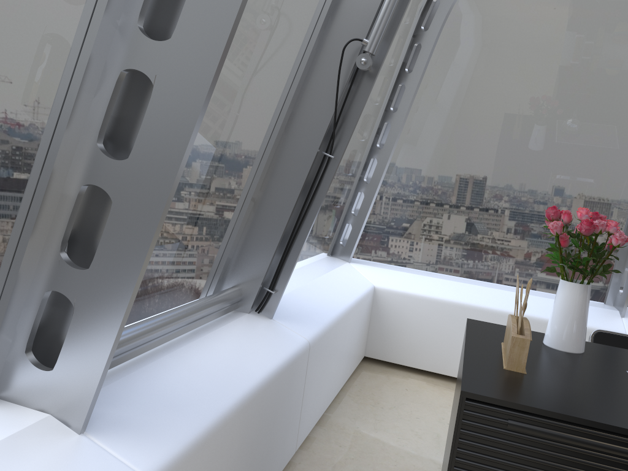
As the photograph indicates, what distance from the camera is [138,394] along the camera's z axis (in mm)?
1668

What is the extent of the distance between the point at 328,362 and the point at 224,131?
1.59 meters

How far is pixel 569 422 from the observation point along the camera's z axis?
158cm

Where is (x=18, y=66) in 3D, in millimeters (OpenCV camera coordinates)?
(-608, -348, 1120)

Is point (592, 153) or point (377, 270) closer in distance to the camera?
point (592, 153)

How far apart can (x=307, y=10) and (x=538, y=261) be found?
2.99 metres

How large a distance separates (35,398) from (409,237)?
140 inches

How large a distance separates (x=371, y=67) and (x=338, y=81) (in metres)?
0.19

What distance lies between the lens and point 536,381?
1815mm

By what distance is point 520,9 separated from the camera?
375cm

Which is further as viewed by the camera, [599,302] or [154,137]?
[599,302]

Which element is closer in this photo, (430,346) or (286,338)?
(286,338)

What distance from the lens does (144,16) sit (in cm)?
128

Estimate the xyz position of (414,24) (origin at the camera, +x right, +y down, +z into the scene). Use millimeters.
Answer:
(731, -1532, 3943)

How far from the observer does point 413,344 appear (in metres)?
4.21

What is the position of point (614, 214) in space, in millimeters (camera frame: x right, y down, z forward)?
(2217, -156, 4016)

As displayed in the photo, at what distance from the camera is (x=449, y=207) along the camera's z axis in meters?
4.41

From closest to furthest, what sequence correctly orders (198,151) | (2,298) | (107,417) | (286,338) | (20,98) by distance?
(20,98)
(2,298)
(107,417)
(198,151)
(286,338)

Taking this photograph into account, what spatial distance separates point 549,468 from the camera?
5.24ft

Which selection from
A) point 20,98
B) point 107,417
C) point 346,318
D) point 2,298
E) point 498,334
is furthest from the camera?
point 346,318

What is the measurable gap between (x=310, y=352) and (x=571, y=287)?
1225 millimetres

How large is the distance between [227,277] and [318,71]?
1.06 meters

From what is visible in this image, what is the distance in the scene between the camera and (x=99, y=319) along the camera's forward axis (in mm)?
1357
